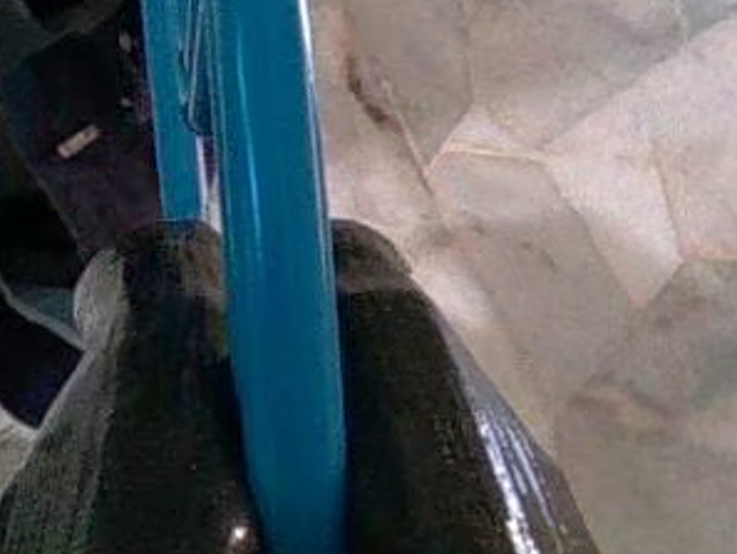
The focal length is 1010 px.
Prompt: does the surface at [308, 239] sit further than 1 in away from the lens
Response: yes

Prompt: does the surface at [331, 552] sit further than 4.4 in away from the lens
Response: no

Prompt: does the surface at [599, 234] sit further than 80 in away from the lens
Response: no

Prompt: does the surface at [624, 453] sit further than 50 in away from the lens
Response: no

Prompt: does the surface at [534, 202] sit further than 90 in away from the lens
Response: no

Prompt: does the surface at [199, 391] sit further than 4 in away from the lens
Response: no

